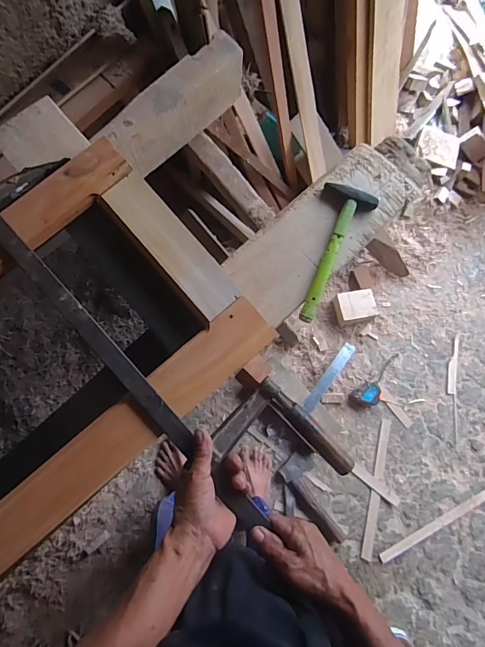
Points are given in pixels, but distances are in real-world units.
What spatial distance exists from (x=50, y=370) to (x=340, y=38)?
1.190 metres

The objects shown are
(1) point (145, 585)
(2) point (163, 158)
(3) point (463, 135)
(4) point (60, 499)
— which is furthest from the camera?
(3) point (463, 135)

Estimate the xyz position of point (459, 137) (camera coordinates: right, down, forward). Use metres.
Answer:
(0.748, -0.648, 1.409)

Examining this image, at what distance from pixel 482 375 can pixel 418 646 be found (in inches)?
31.89

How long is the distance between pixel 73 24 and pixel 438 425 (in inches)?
56.97

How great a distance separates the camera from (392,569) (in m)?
1.232

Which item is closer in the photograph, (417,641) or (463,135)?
(417,641)

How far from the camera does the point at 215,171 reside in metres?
0.796

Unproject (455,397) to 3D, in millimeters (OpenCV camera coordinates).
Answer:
(678, 234, 1329)

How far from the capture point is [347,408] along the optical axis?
1320 millimetres

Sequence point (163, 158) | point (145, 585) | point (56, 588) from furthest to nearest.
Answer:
point (56, 588) > point (163, 158) > point (145, 585)

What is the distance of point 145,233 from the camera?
0.570 metres

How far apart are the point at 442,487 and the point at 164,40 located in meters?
1.403

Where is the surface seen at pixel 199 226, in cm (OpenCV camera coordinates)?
(-9.6, -21.5, 86.9)

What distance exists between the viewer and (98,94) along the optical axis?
30.08 inches

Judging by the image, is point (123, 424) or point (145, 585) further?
point (123, 424)

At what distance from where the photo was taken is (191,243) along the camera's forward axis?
57.0 cm

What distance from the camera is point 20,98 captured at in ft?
2.537

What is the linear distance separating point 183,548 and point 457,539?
3.722 feet

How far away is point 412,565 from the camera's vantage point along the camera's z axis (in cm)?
124.1

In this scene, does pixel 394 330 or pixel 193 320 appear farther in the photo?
pixel 394 330

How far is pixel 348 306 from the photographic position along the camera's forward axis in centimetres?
128.9

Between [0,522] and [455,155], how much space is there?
5.188 feet
